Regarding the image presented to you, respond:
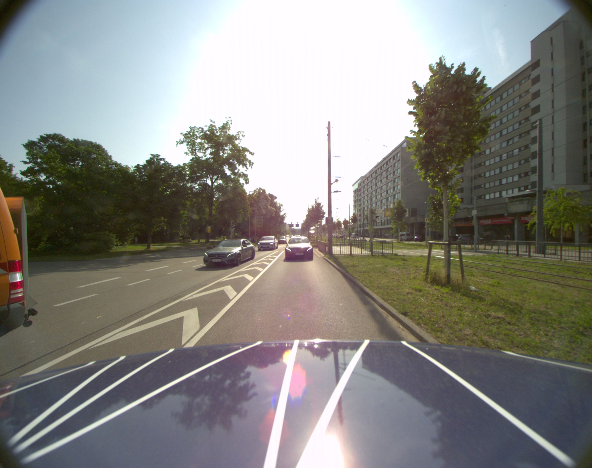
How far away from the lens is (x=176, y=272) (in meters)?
9.92

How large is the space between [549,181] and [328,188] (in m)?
47.4

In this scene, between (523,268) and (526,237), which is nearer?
(523,268)

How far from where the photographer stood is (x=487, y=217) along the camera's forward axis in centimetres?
3847

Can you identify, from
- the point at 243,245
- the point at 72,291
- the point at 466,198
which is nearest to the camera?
the point at 72,291

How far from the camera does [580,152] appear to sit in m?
34.3

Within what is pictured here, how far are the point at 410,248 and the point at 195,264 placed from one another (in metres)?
20.0

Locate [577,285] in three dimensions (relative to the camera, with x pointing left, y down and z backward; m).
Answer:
(-8.79, 1.56, -6.53)

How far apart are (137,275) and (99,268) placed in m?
5.09

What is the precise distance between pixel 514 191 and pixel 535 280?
5533cm

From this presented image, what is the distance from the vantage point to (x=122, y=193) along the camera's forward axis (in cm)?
2147

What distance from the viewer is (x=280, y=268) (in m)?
10.6

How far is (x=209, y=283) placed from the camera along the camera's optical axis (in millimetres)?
7499

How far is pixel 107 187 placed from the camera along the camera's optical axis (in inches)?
836

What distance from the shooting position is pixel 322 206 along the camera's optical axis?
32369mm

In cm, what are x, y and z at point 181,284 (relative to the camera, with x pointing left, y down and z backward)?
(416, 174, -749)

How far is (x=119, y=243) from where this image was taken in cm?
2413

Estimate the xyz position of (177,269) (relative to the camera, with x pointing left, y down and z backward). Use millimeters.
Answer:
(6411, 1754, -11092)

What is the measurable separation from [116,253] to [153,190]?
7.72 m

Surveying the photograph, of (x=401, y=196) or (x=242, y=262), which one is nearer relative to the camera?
(x=242, y=262)

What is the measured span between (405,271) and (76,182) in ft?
93.7

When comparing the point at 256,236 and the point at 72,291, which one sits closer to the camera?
the point at 72,291

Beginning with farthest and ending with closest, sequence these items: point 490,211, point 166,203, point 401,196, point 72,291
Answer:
point 401,196 > point 490,211 > point 166,203 > point 72,291
